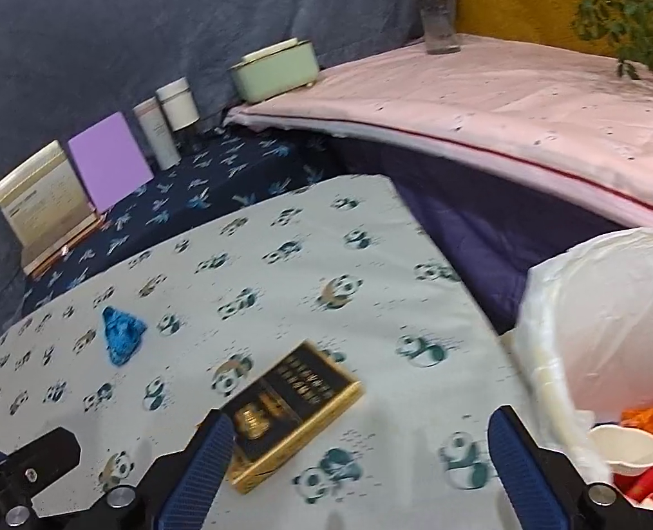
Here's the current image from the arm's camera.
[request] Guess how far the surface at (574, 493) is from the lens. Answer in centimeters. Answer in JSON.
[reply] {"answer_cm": 6.4}
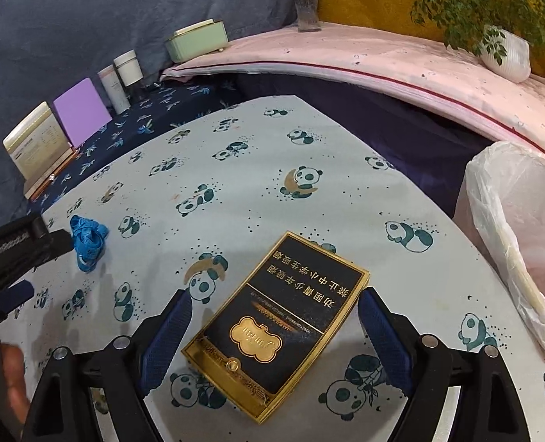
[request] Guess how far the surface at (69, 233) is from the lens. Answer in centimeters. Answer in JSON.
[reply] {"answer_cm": 13.8}
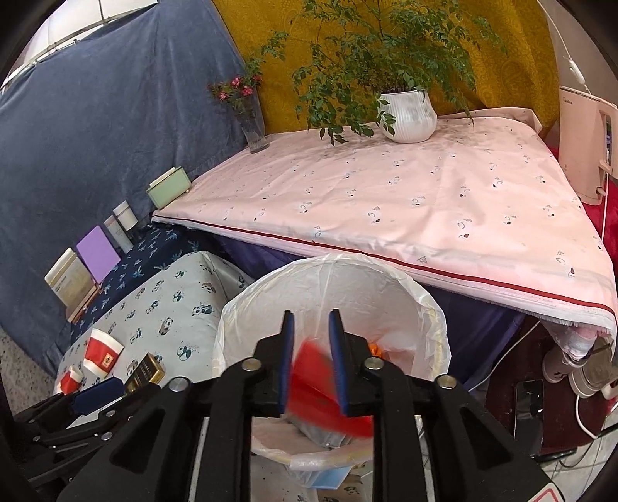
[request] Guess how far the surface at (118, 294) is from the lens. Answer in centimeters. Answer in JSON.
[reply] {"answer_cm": 59.7}
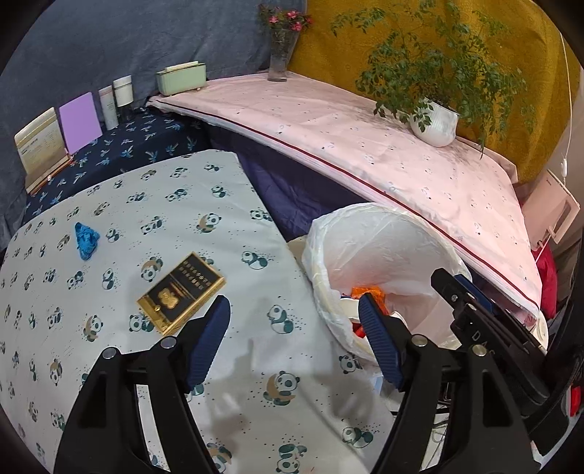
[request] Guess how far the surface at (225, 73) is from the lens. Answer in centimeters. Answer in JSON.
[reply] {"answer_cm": 86.4}
